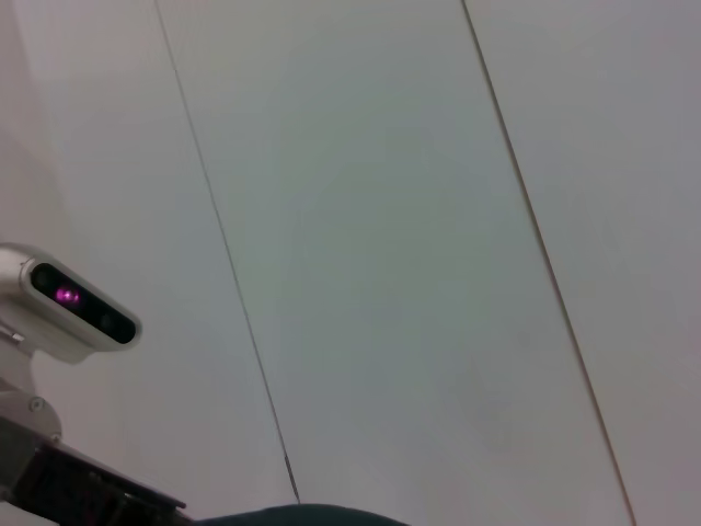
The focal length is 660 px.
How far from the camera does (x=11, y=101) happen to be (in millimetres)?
1093

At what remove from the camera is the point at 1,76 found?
1.11 metres

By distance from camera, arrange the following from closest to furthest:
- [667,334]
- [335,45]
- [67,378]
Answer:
1. [667,334]
2. [335,45]
3. [67,378]

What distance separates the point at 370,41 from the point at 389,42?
0.02m

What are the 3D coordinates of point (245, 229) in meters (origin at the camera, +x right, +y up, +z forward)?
(-0.119, 0.038, 0.705)

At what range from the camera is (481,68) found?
476mm

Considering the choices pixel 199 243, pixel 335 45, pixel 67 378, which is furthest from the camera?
pixel 67 378

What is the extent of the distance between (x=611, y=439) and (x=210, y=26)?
1.779 ft

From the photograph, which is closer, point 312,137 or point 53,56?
point 312,137

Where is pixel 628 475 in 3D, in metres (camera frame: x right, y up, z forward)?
(0.179, -0.139, 0.444)

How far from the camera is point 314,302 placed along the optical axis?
64.1 cm

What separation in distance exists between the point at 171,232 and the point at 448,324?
0.43m

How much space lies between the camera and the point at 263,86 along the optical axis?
2.119 ft

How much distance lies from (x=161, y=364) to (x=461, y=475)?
1.601ft

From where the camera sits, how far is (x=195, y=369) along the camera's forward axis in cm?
82.6

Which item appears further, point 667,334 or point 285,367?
point 285,367

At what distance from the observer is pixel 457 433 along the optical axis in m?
0.54

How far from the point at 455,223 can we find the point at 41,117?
2.564ft

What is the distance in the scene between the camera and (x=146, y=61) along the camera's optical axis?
791 millimetres

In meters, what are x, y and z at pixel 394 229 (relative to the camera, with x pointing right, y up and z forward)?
(0.031, 0.030, 0.552)

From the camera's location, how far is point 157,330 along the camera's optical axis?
88.0 centimetres

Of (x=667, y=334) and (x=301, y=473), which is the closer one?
(x=667, y=334)

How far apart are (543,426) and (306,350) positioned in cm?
26.1
